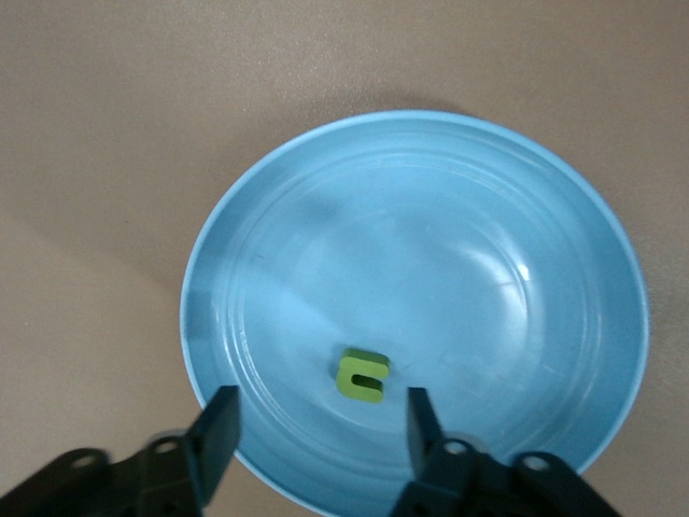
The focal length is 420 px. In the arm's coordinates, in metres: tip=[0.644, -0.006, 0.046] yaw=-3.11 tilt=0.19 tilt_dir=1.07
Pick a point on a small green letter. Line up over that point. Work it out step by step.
Small green letter: pixel (363, 375)
Where the gripper would land: (334, 369)
Offset right in the image ≈ 0.013 m
Offset up in the image ≈ -0.002 m
Image right, in the arm's axes = (cos(yaw), sin(yaw)) = (cos(-3.11), sin(-3.11)) = (-1.000, -0.032)
Image up, in the arm's axes = (-sin(yaw), cos(yaw)) = (0.032, -1.000)
Move = offset right × image right + offset up × image up = 0.013 × (-1.000, -0.032) + (-0.002) × (0.032, -1.000) = (-0.013, 0.002) m
Target = tip + move = (0.644, -0.006) + (-0.013, 0.002) = (0.631, -0.004) m
Distance to move = √((-0.013)² + 0.002²) = 0.013 m
Lined up before moving (within 0.02 m)? 0.013 < 0.02, so yes
